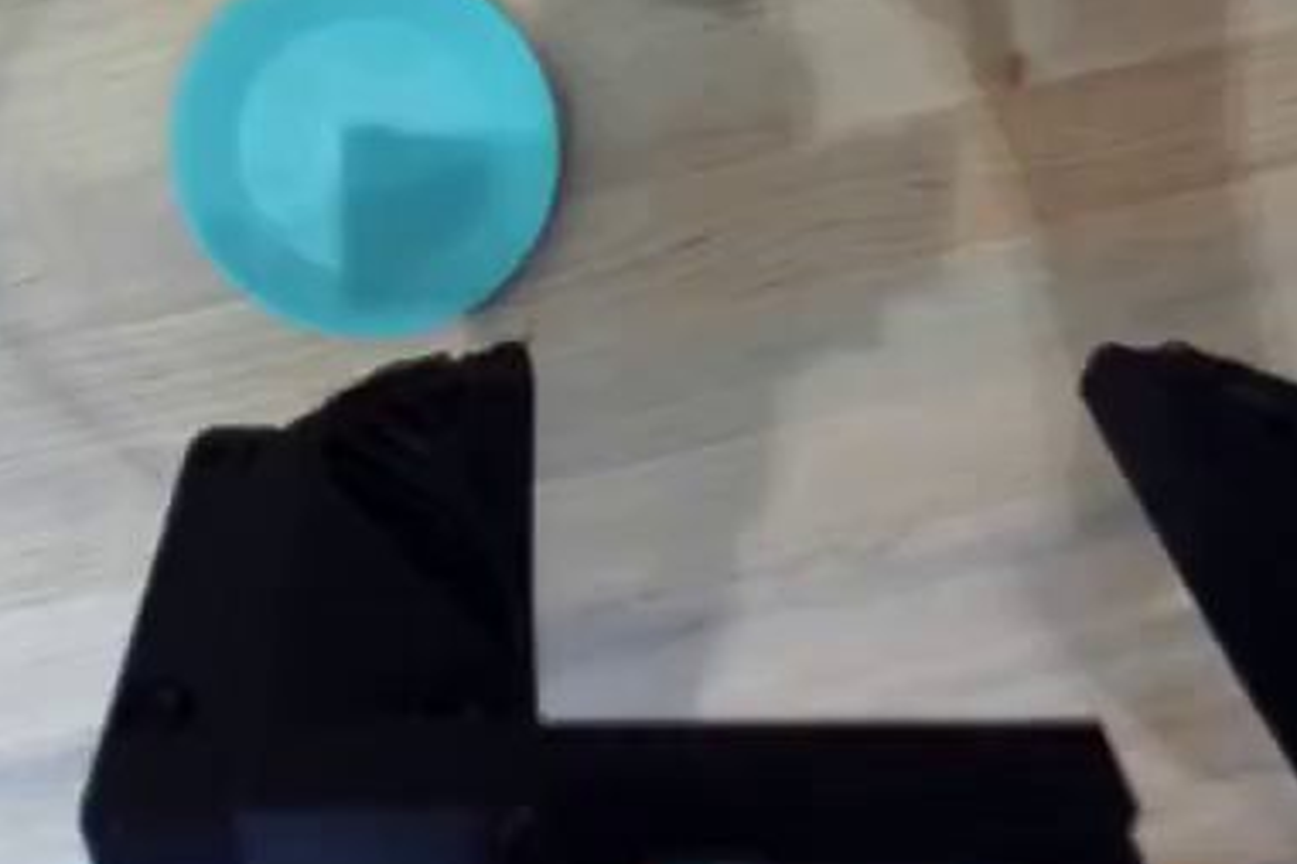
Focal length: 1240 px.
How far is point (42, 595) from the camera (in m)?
0.40
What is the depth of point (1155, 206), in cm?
40.3
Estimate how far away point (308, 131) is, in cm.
37.2
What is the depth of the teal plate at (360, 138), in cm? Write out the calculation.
Actual size ≈ 11.4 cm
Edges: (172, 143), (558, 143)
Size in the image = 558 − 172 = 386 px
Depth = focal length × actual size ÷ size in the image = 1240 × 11.4 ÷ 386 = 36.6 cm
